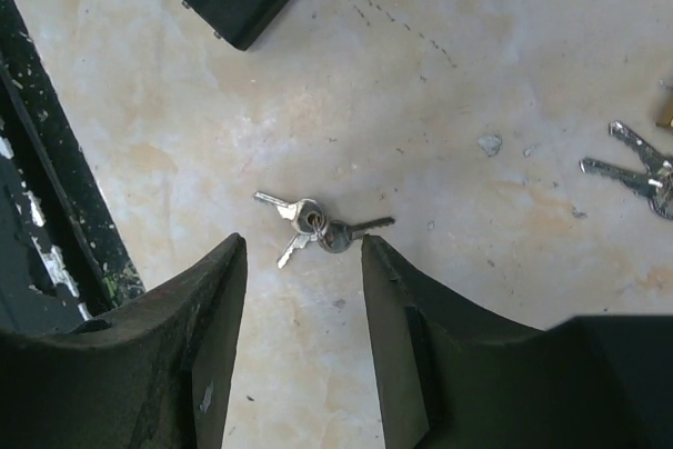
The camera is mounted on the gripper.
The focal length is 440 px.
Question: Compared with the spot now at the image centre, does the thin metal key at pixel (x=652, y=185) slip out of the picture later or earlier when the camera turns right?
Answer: later

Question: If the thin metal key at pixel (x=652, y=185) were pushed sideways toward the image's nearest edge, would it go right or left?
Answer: right

